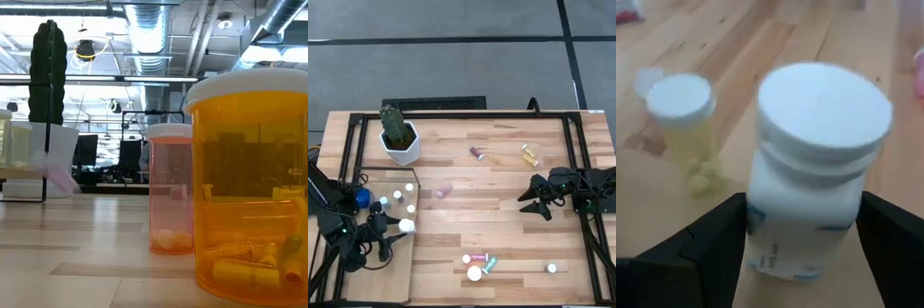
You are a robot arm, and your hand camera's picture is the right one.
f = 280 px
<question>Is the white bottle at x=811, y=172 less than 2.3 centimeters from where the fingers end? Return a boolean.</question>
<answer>False</answer>
